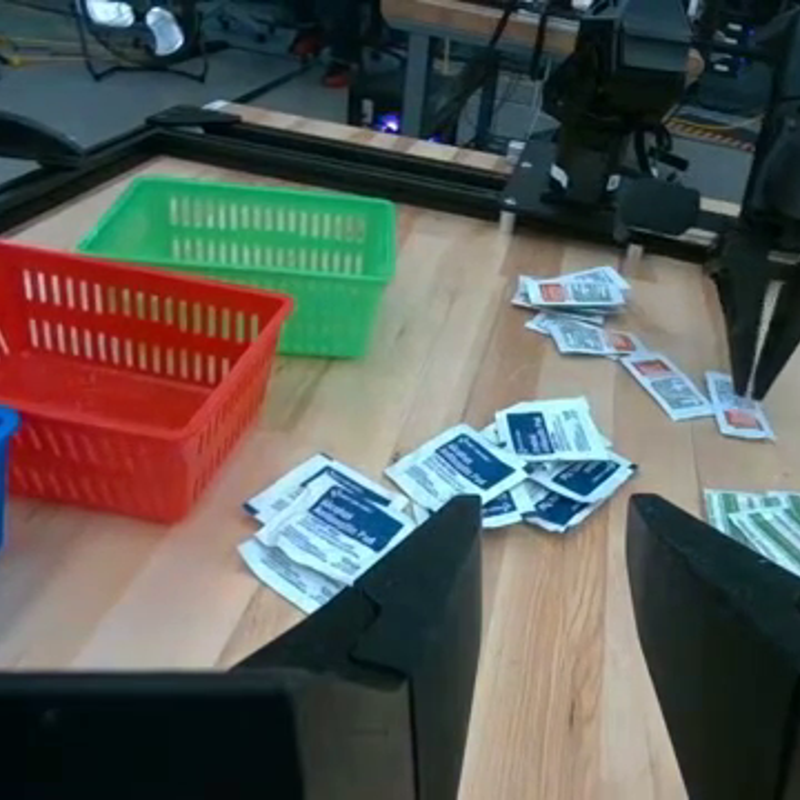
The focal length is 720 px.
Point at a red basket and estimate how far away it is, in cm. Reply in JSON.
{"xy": [121, 352], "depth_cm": 35.6}
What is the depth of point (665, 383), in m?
0.436
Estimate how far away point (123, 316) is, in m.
0.347
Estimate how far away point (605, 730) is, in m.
0.244
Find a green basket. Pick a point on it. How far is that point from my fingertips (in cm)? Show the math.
Where the fingertips would meet: pixel (560, 533), depth ≈ 11.0 cm
Green basket: pixel (294, 243), depth ≈ 45.8 cm
Forward = object depth − fingertip depth = 45.8 − 11.0 = 34.8 cm
Right of the fingertips ≈ -13.7 cm
Down from the fingertips ≈ -12.3 cm
Distance = √(forward² + right² + down²) = √(34.8² + (-13.7)² + (-12.3)²) = 39.4 cm
